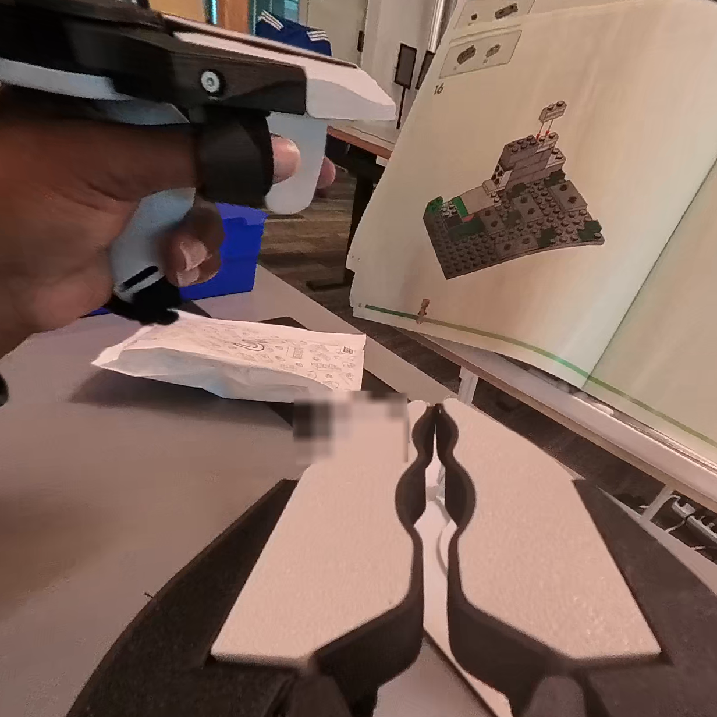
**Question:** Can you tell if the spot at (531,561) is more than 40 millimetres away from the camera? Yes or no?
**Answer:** Yes.

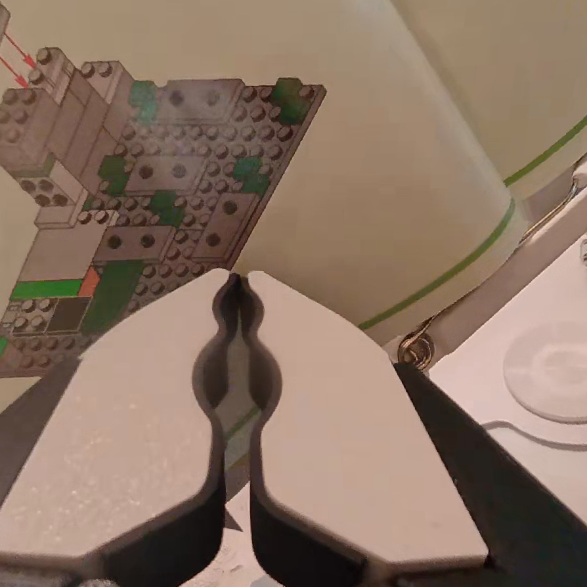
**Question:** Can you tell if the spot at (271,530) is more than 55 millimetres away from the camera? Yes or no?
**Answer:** Yes.

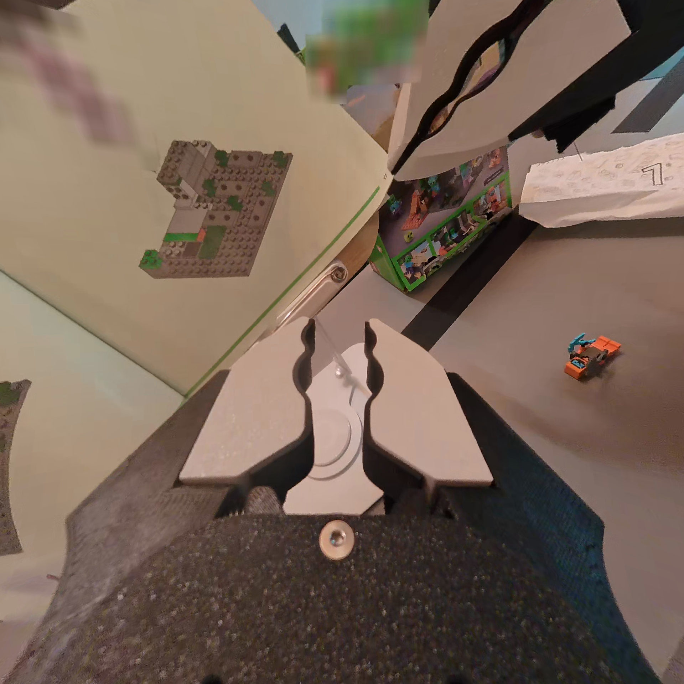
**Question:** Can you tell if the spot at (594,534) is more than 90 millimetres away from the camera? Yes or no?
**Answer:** Yes.

